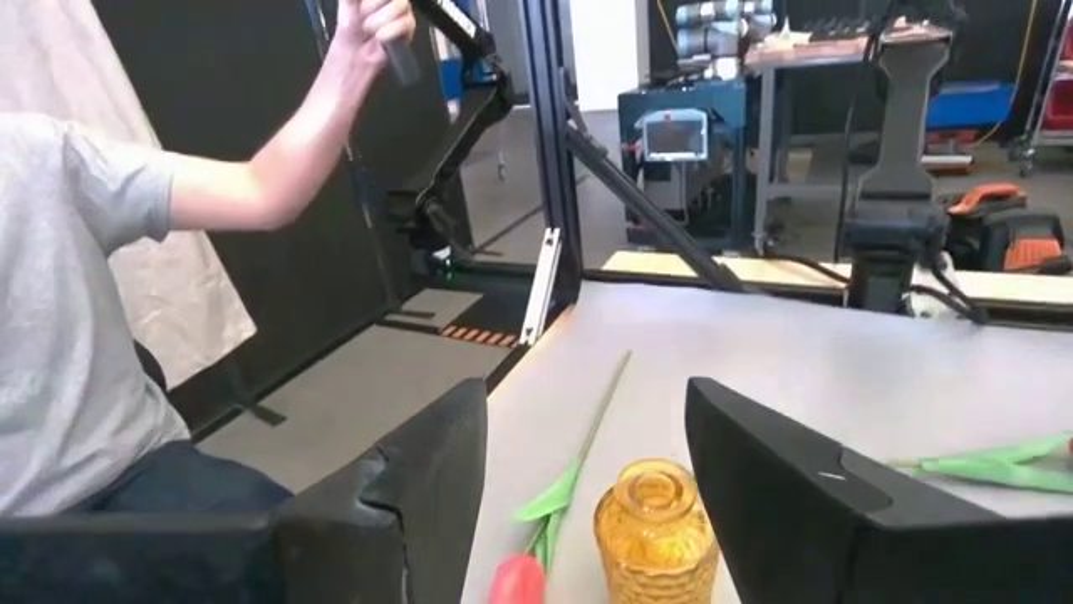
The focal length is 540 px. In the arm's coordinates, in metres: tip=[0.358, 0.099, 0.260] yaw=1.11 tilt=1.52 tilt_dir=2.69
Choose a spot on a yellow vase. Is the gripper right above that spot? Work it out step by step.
Yellow vase: at (654, 527)
Spot straight below the gripper: below the picture
Error right in the picture ≈ 0.029 m
Error up in the picture ≈ 0.127 m
Picture right, in the arm's axes = (cos(yaw), sin(yaw)) = (cos(1.11), sin(1.11)) = (0.445, 0.896)
Picture up, in the arm's axes = (-sin(yaw), cos(yaw)) = (-0.896, 0.445)
Move = error right · picture right + error up · picture up = 0.029 · (0.445, 0.896) + 0.127 · (-0.896, 0.445) = (-0.101, 0.082) m
New position = tip + move = (0.358, 0.099) + (-0.101, 0.082) = (0.257, 0.181) m
Distance to move = √((-0.101)² + 0.082²) = 0.130 m
Lined up (within 0.02 m)? 0.130 ≥ 0.02, so no
